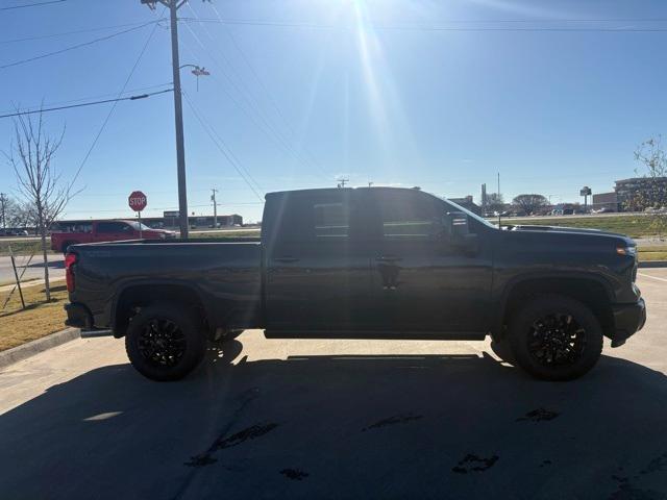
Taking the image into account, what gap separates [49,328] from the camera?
7559mm

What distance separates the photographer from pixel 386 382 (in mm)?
4902

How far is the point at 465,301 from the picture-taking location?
4.77m

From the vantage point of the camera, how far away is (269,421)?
13.3ft

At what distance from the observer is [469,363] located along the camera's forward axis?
5516 mm

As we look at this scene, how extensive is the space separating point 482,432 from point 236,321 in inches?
105

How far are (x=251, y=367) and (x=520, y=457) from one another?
126 inches

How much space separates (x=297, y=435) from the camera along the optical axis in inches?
148

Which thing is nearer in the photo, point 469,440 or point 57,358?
point 469,440

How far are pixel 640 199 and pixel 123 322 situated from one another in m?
16.3

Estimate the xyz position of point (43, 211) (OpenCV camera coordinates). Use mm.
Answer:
(-6875, -901, 11289)

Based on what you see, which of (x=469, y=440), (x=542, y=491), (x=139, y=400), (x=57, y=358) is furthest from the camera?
(x=57, y=358)

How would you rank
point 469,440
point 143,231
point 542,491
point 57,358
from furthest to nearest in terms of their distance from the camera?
point 143,231, point 57,358, point 469,440, point 542,491

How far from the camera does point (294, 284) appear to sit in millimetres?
4949

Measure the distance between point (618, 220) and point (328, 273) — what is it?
45.5 metres

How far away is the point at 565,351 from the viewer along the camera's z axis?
4719 millimetres

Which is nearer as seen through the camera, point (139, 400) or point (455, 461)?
point (455, 461)

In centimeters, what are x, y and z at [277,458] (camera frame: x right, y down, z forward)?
(-40, 150, 343)

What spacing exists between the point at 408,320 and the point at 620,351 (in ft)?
9.73

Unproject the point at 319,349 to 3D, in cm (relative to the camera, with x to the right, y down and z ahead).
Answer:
(-19, 132, 634)

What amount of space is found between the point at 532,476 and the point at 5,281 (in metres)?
18.7

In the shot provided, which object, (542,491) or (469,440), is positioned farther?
(469,440)

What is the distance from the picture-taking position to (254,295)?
5023mm
